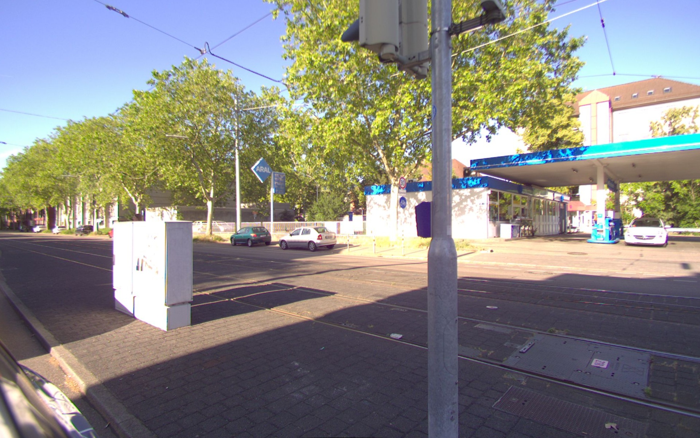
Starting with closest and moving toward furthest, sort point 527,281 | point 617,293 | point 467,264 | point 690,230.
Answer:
point 617,293, point 527,281, point 467,264, point 690,230

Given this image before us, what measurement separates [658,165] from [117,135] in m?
53.9

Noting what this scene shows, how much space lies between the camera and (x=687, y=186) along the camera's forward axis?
39383 mm

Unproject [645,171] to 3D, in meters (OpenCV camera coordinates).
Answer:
(20.27, -3.01, 24.51)

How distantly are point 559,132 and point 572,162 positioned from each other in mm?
33624

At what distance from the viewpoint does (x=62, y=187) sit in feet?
194

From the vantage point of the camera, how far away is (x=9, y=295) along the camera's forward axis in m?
7.59

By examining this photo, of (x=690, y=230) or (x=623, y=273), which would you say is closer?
(x=623, y=273)

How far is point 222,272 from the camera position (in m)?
10.3

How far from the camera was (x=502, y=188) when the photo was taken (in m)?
24.7

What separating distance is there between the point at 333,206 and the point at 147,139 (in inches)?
693

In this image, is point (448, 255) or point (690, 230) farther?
point (690, 230)

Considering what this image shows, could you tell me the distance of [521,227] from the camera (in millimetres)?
24577

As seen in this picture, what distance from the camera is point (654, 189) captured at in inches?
1555

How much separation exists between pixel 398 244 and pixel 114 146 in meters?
33.4

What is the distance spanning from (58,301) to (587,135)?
195ft

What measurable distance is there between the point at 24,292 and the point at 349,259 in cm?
1045

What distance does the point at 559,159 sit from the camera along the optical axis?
1991 centimetres

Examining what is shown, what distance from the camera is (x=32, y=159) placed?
59480mm

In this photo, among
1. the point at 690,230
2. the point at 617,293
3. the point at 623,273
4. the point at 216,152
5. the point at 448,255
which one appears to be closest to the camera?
the point at 617,293

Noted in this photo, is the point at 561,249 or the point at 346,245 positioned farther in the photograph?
the point at 346,245

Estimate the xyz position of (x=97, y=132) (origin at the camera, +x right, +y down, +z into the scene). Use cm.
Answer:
(-2840, -953, 4187)

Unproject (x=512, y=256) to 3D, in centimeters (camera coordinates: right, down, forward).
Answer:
(725, 163, 1571)
